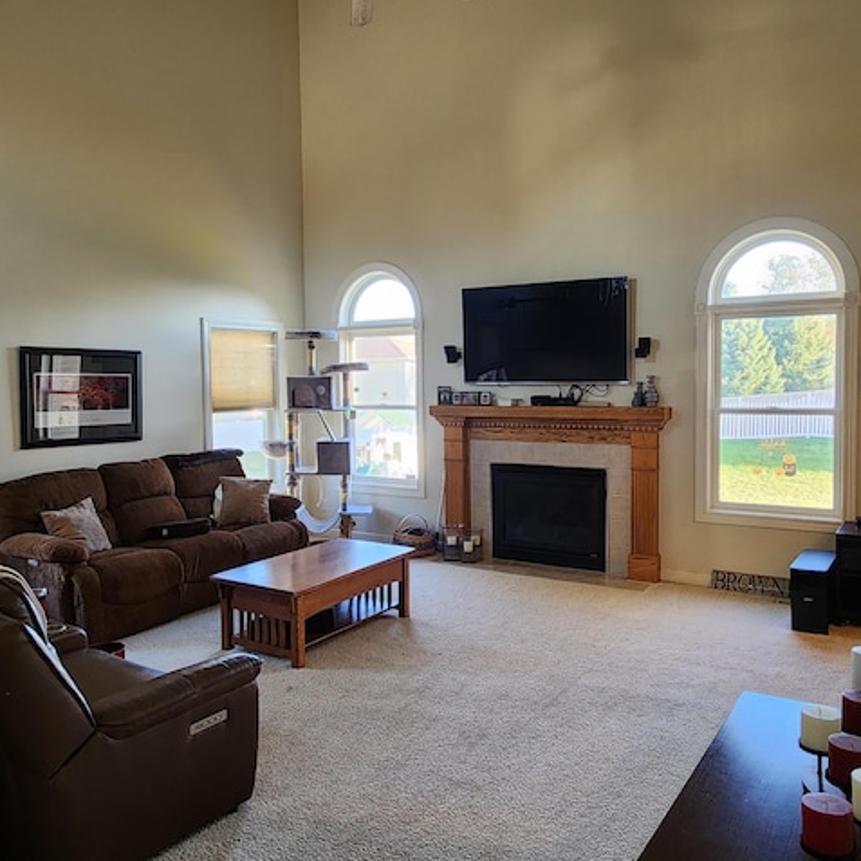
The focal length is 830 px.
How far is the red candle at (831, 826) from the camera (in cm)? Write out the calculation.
Edge pixels: (827, 792), (827, 859)
Real size: about 15.8 cm
Size in pixels = 859 - 792 = 67 px
Depth = focal length * real size / size in pixels = 830 * 15.8 / 67 = 195.7 cm
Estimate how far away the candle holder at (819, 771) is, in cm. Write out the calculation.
Edge pixels: (802, 791), (844, 791)
Real size: about 11.8 cm
Size in pixels = 844 - 802 = 42 px
Depth = focal length * real size / size in pixels = 830 * 11.8 / 42 = 233.2 cm
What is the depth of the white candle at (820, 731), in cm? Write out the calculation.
Edge pixels: (819, 703), (819, 753)
Real size: about 14.6 cm
Size in pixels = 753 - 703 = 50 px
Depth = focal length * real size / size in pixels = 830 * 14.6 / 50 = 242.4 cm
